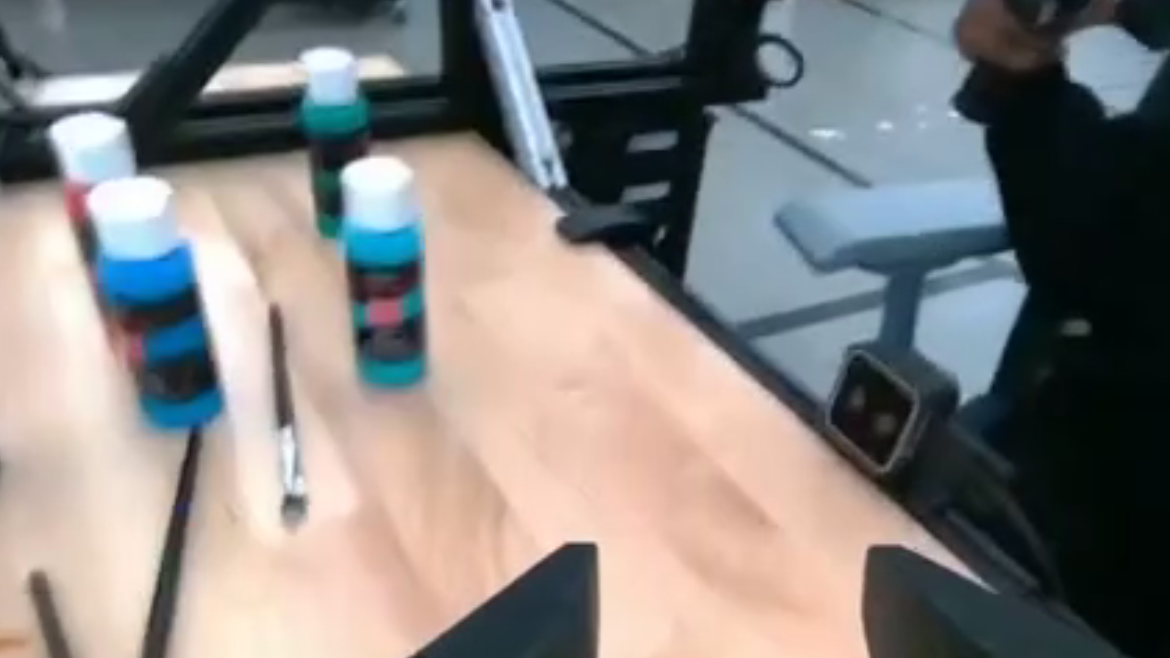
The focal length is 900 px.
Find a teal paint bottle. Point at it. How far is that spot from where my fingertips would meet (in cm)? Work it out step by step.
Where the fingertips would meet: at (738, 592), depth ≈ 11.0 cm
Teal paint bottle: at (334, 109), depth ≈ 48.0 cm
Ahead = object depth − fingertip depth = 48.0 − 11.0 = 37.0 cm
Right of the fingertips ≈ -18.2 cm
Down from the fingertips ≈ -19.4 cm
Distance = √(ahead² + right² + down²) = √(37.0² + (-18.2)² + (-19.4)²) = 45.6 cm
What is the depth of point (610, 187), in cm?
75.8
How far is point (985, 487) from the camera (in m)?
0.368
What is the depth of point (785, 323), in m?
2.181
